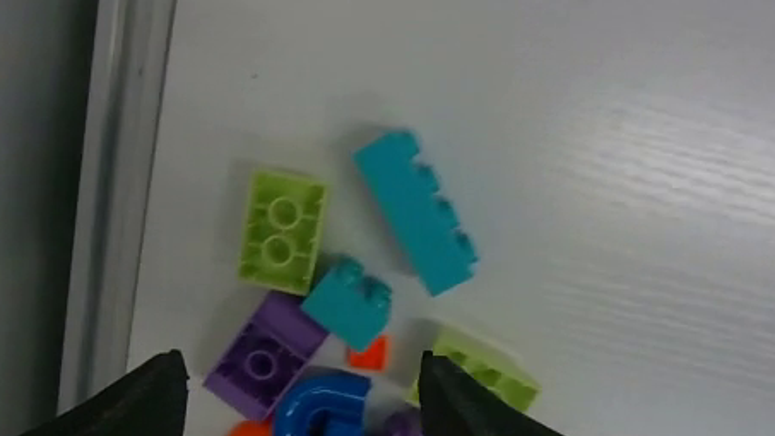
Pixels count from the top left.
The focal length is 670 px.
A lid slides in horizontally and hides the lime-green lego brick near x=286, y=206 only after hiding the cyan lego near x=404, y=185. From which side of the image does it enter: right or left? Right.
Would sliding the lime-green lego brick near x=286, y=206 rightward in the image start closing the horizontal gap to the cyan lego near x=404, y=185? Yes.
